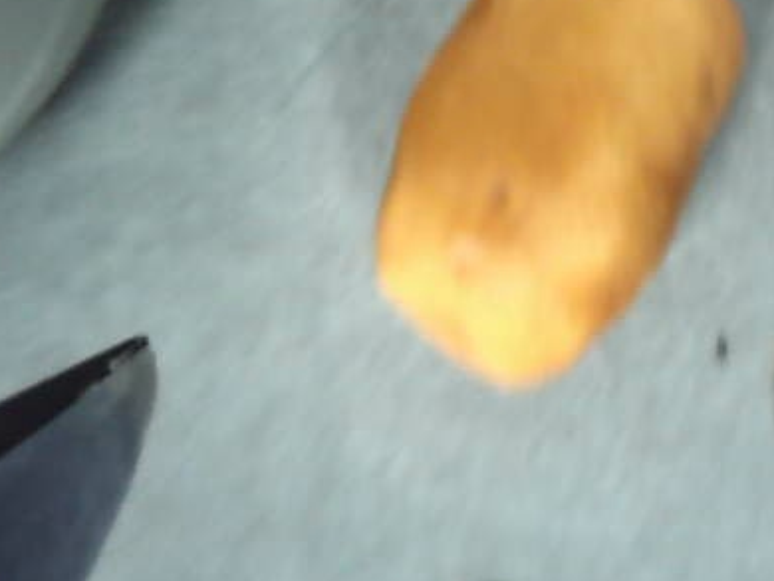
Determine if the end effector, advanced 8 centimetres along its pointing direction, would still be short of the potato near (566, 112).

no

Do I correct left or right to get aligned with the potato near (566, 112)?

right

